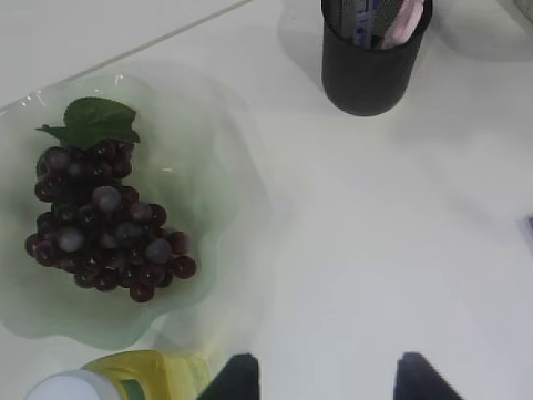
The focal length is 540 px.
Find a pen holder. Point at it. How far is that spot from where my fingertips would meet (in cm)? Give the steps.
Where the fingertips would meet: at (326, 391), depth: about 12.0 cm
Pen holder: at (366, 80), depth: about 44.2 cm
Forward = object depth - fingertip depth = 44.2 - 12.0 = 32.2 cm
Right of the fingertips: about 3.8 cm
Down from the fingertips: about -16.7 cm
Straight-line distance = sqrt(forward^2 + right^2 + down^2) = sqrt(32.2^2 + 3.8^2 + (-16.7)^2) = 36.5 cm
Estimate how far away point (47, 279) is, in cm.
44.4
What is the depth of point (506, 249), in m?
0.473
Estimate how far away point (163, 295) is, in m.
0.431
